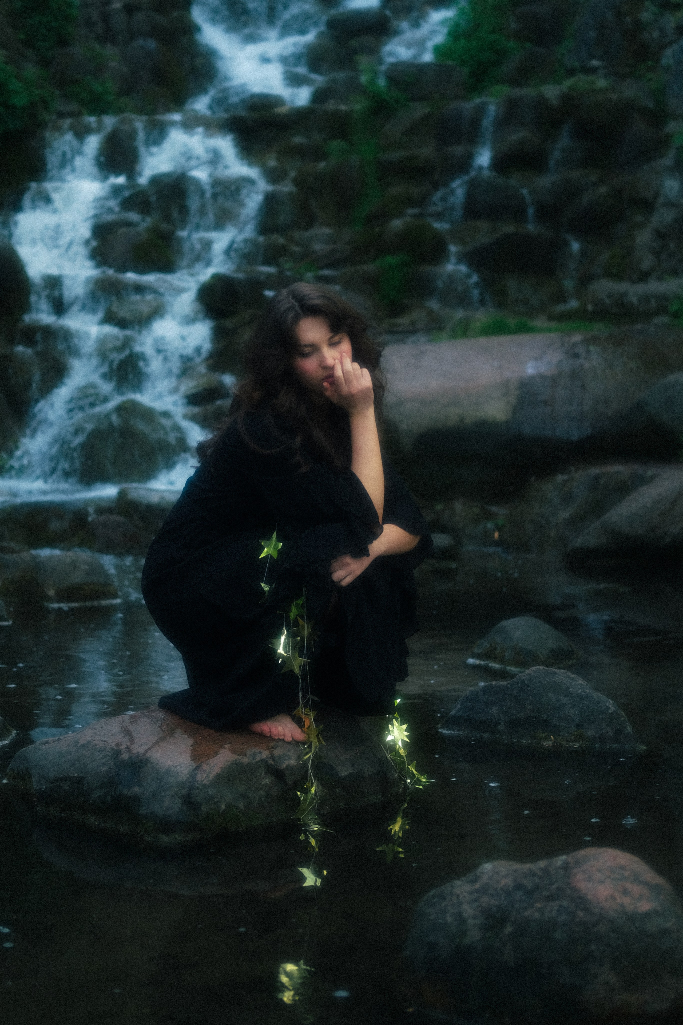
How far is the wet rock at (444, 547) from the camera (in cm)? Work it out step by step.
Opposite edges: (442, 532), (442, 560)
Physical span ≈ 10.8 cm
Apparent span = 560 − 532 = 28 px
Focal length ≈ 1510 px
Depth = focal length × physical span ÷ apparent span = 1510 × 10.8 ÷ 28 = 582.4 cm
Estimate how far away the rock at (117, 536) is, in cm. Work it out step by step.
Opposite edges: (91, 533), (141, 533)
Physical span ≈ 19.1 cm
Apparent span = 141 − 91 = 50 px
Depth = focal length × physical span ÷ apparent span = 1510 × 19.1 ÷ 50 = 576.8 cm
